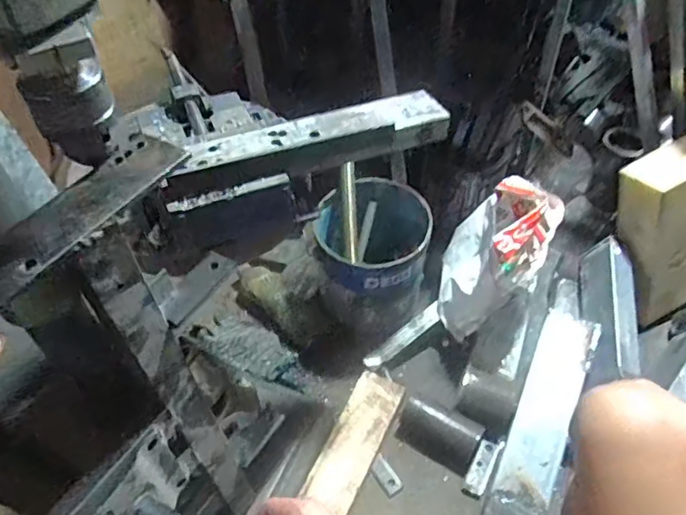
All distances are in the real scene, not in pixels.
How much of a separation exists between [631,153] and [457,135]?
36.3 centimetres

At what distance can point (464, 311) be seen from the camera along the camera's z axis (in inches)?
36.80

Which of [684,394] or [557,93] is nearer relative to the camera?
[684,394]

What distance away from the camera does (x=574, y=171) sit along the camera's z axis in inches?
52.14

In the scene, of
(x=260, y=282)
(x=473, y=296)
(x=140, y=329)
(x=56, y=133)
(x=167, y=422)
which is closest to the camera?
(x=56, y=133)

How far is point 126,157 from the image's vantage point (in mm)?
425

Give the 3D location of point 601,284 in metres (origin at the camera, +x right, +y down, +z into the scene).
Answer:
(0.430, 0.047, 0.953)

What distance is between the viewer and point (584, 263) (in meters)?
1.013

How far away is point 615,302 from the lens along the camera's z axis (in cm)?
91.6

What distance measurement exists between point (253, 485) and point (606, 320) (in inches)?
23.51

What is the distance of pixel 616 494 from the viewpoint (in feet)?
1.400

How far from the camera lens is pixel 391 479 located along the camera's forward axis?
858 mm

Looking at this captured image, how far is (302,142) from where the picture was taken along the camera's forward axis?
60.8 centimetres

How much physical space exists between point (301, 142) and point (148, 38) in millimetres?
636

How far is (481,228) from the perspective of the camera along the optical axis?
3.152 ft

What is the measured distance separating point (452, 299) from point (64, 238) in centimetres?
69.1

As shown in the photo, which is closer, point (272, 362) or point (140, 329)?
point (140, 329)

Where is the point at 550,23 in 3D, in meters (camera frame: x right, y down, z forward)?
(0.354, -0.395, 1.012)

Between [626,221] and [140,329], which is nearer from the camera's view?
[140,329]

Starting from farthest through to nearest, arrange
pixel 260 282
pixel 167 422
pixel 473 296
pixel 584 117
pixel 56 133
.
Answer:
pixel 584 117 → pixel 260 282 → pixel 473 296 → pixel 167 422 → pixel 56 133

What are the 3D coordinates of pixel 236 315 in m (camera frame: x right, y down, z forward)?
(-0.204, 0.114, 1.096)

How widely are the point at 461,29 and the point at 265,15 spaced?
470 millimetres

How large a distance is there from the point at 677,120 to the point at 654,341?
1.284 feet
